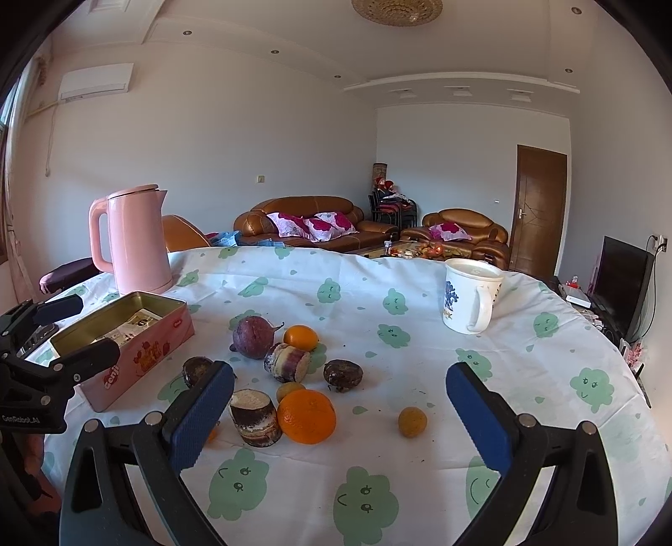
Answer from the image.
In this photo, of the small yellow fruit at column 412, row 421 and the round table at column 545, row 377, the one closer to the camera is the small yellow fruit.
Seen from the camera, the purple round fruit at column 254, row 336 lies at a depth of 270 mm.
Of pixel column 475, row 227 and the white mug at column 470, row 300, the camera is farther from pixel column 475, row 227.
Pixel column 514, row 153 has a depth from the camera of 2933 mm.
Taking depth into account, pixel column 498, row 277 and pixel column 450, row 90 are 4211 mm apart.
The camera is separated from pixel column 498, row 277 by 319 mm.
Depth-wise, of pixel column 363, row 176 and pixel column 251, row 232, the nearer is pixel column 251, row 232.
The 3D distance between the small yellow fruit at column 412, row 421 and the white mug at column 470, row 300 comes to 211 mm.
